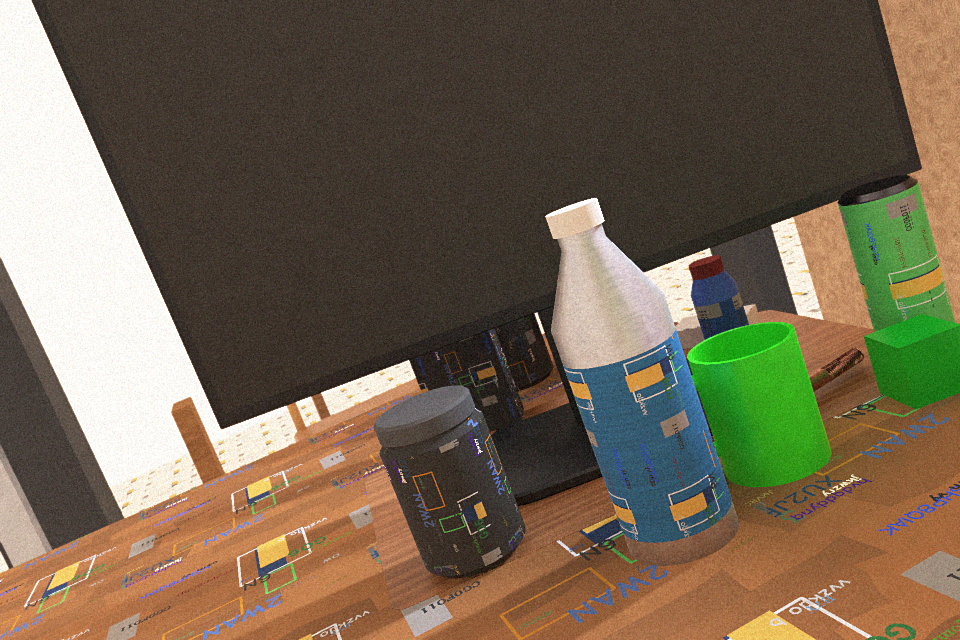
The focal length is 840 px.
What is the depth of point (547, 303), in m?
0.680
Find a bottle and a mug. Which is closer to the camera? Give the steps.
Bottle: pixel (636, 397), depth ≈ 45.4 cm
Mug: pixel (760, 404), depth ≈ 50.8 cm
Comparison: 45.4 < 50.8
Closer to the camera: bottle
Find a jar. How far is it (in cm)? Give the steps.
Location: (450, 482)
Edge pixels: (416, 396), (485, 570)
Size in the image = √((485 - 416)² + (570 - 396)²) = 187 px
Actual size ≈ 12.1 cm
Distance from the camera = focal length · actual size / size in the image = 840 · 12.1 / 187 = 54.4 cm
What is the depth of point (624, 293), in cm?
45.1
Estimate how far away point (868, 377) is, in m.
0.625
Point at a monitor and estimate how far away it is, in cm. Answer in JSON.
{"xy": [449, 163], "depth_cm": 65.7}
